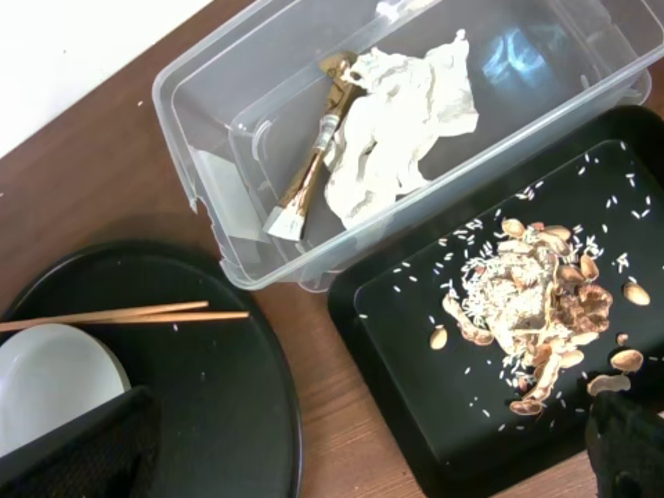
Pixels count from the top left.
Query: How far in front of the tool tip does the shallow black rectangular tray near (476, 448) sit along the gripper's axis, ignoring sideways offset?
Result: 0.177 m.
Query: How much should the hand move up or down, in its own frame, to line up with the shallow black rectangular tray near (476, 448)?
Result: Down by 0.211 m.
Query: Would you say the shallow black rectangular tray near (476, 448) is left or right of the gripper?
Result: Right.
